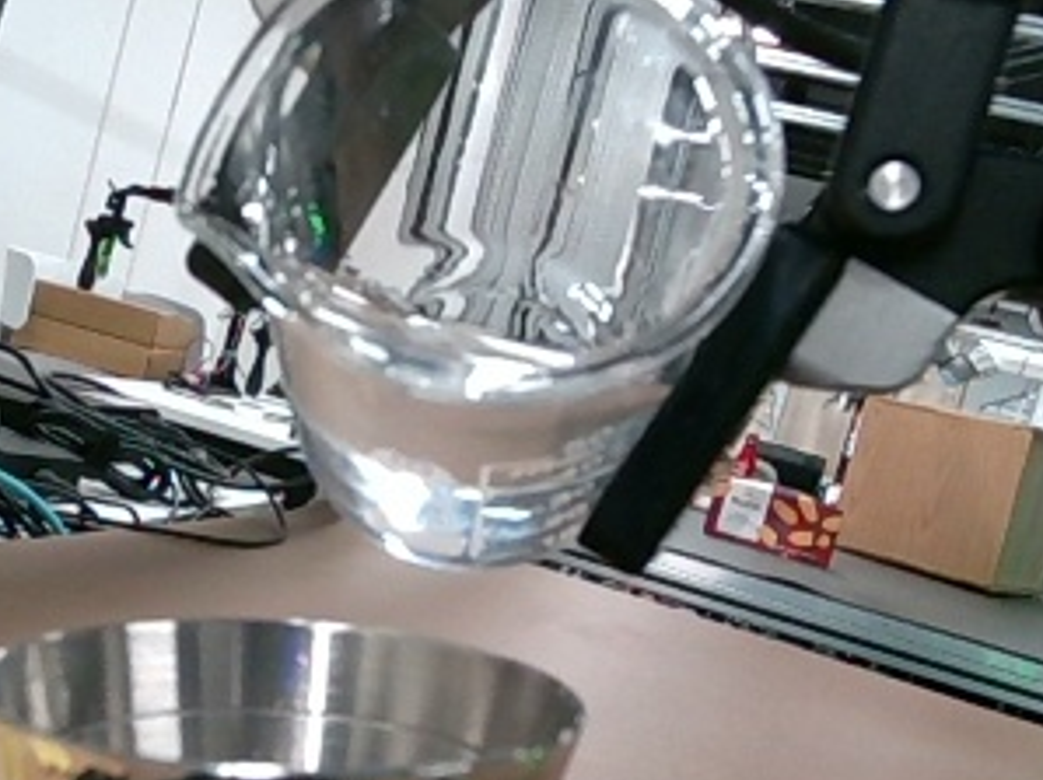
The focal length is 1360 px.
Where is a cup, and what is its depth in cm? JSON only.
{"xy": [484, 162], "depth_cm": 20.2}
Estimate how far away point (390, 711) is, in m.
0.149
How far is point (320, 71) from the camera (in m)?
0.203
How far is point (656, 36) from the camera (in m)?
0.193
